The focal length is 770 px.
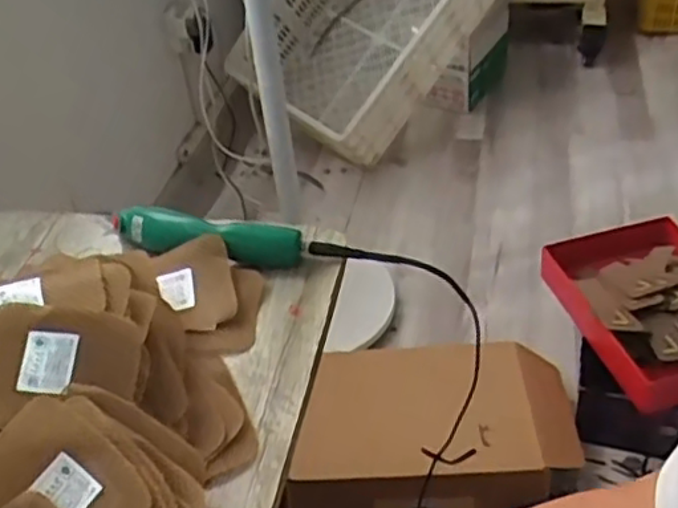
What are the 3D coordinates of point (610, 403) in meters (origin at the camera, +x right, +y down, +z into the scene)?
(0.433, 0.239, 1.220)

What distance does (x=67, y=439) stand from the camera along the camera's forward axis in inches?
21.71

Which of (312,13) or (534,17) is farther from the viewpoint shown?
(534,17)

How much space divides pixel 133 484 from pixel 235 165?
1331mm

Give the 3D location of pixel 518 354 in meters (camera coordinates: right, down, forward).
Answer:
(0.296, 0.167, 1.269)

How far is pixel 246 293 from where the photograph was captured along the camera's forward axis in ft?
2.481

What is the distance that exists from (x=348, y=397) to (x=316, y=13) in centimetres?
121.3

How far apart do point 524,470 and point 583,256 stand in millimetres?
417

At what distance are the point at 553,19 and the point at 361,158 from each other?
1.000 meters

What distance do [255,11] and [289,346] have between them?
60.8 cm

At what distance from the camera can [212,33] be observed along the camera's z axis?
1.808 metres

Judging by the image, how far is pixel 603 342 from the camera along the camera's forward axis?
117.0cm

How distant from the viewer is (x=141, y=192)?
181.3 cm

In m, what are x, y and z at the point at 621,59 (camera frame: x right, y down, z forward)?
(0.852, -0.588, 2.308)

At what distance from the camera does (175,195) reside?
1.900 meters

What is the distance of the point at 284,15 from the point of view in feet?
6.765

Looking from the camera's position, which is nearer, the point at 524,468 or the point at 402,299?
the point at 524,468

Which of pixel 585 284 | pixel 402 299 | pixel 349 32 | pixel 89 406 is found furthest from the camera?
pixel 349 32

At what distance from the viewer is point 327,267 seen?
2.561ft

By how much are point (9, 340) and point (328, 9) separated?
168.0 cm

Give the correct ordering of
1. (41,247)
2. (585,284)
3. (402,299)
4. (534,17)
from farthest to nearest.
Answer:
(534,17) → (402,299) → (585,284) → (41,247)

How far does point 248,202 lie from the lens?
174.7 centimetres

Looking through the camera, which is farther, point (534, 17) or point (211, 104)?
point (534, 17)
